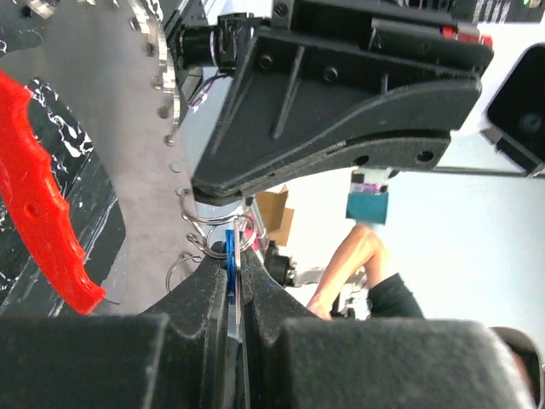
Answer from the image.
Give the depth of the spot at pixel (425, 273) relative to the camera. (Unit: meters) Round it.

The camera is 2.70 meters from the spot at pixel (425, 273).

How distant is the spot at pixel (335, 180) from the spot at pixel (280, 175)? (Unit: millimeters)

It's about 2788 millimeters.

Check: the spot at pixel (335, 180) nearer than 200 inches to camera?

Yes

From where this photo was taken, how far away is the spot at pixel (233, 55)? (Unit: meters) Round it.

Its depth is about 0.53 meters.

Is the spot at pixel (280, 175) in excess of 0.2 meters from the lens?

No

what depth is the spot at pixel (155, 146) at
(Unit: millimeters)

Maybe 128 millimeters.

